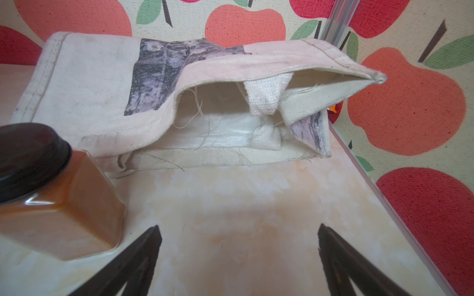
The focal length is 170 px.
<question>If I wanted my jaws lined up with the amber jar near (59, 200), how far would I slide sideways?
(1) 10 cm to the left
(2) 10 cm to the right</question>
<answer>1</answer>
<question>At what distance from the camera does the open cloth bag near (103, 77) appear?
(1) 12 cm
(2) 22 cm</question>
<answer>2</answer>
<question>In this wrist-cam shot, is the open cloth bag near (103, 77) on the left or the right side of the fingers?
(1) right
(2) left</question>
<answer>2</answer>
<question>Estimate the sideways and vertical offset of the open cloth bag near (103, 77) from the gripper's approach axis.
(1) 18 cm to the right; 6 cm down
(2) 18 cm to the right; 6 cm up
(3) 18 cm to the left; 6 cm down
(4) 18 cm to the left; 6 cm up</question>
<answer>4</answer>
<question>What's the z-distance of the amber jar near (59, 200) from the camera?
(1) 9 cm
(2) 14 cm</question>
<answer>1</answer>
